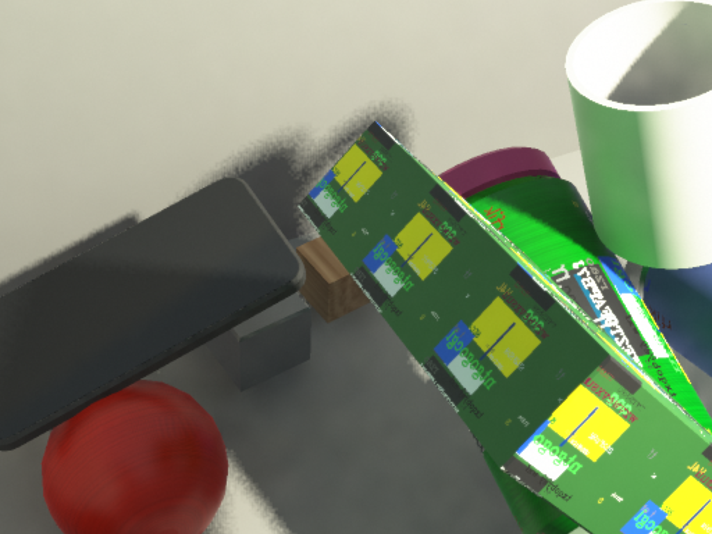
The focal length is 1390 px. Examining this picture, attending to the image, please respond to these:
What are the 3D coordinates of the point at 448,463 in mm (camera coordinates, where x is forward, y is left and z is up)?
(655, -43, -92)

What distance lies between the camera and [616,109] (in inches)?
19.25

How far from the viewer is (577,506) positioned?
0.374m

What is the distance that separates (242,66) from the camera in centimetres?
65.2

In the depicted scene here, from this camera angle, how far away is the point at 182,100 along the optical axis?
2.133 ft

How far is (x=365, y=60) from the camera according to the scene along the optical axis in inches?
26.97

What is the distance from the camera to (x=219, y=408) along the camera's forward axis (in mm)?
672

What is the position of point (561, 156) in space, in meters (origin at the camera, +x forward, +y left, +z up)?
(0.807, -0.118, 0.064)

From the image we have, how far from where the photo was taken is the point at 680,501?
387 millimetres

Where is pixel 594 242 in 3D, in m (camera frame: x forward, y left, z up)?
(0.552, -0.094, 0.010)

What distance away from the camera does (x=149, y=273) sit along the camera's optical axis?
1.987 feet

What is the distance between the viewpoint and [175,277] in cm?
60.2
